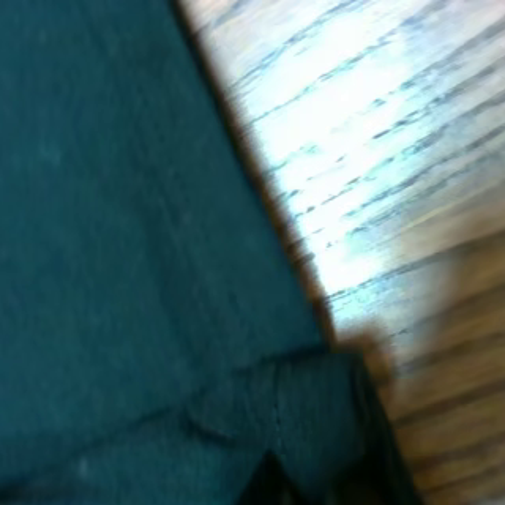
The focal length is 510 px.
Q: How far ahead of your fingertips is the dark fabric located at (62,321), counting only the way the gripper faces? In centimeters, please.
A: Approximately 2.3 cm.
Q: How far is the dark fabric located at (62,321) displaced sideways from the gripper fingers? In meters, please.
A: 0.052 m to the left.
